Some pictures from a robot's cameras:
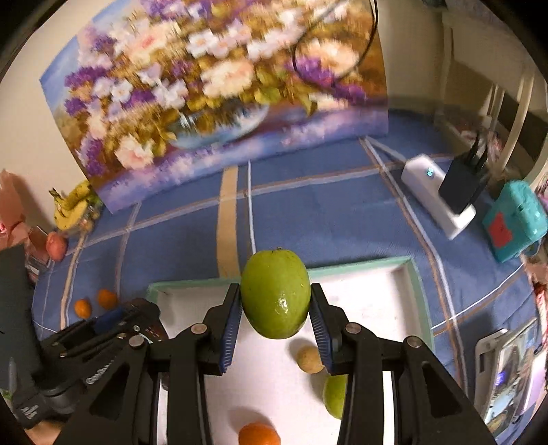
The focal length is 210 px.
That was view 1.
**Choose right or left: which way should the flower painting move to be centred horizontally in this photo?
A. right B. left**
A

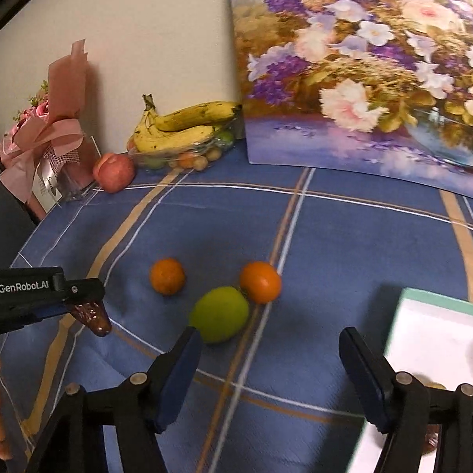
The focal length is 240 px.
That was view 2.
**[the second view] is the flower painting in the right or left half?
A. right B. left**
A

